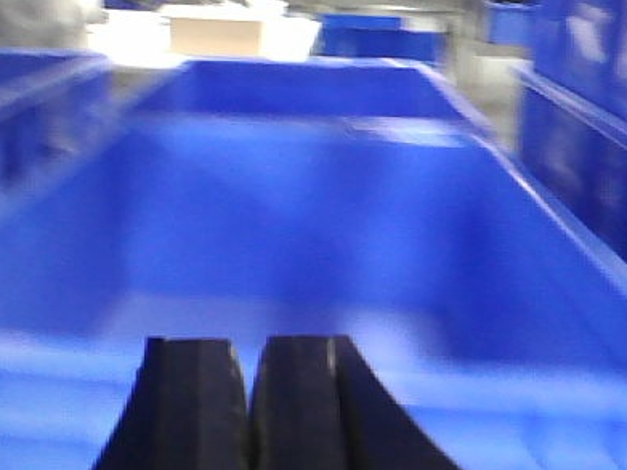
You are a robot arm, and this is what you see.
true distance the spot at (374, 146) to the spot at (178, 302)	0.22m.
range to the spot at (287, 93)	1.07m.
nearer item, the spot at (283, 433) vs the spot at (36, 238)	The spot at (283, 433).
3D distance between the spot at (36, 238) and the spot at (263, 230)	0.23m.
the spot at (263, 230) depth estimate	0.66m.
distance camera to the spot at (21, 127)	0.77m.
depth reading for the spot at (178, 302)	0.69m.
